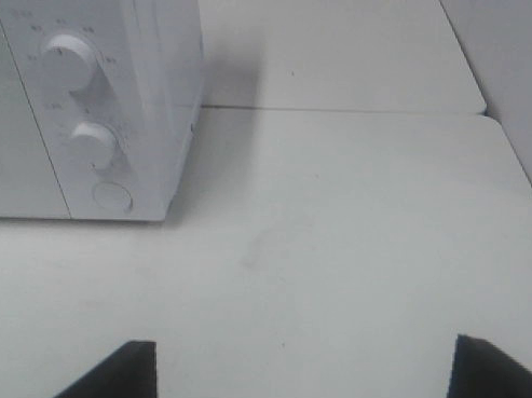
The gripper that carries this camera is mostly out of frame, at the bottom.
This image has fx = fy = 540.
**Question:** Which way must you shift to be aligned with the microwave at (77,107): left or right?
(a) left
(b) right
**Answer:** (a)

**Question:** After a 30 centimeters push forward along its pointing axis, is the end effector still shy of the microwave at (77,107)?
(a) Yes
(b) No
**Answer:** (a)

